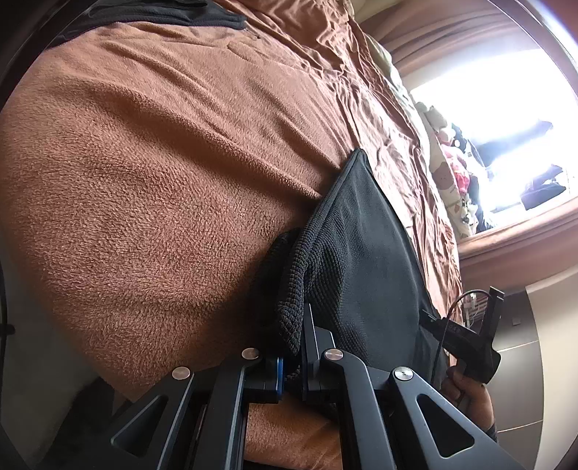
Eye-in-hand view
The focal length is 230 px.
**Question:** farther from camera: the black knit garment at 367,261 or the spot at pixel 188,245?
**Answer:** The black knit garment at 367,261.

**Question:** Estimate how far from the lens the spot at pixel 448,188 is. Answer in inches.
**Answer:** 57.5 in.

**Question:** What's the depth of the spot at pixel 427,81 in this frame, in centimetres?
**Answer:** 114.3 cm.

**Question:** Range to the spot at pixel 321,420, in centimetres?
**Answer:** 11.9 cm.

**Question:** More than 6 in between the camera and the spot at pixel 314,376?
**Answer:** No.

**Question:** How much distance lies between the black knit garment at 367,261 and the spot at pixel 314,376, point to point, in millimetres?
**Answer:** 164 mm.

